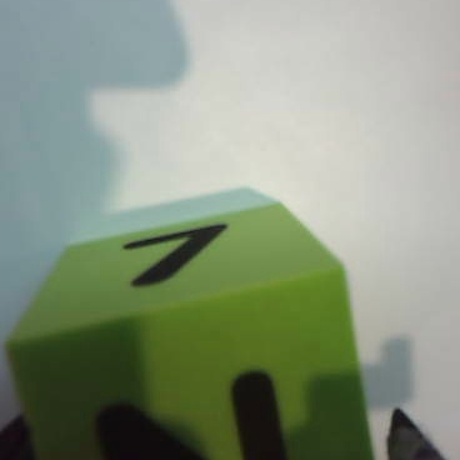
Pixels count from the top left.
Find the left/right offset of the block at 183,356 relative to the tips of the gripper. Use a full sentence.
The TCP must translate sideways to align with the block at 183,356, by 0.003 metres to the left.

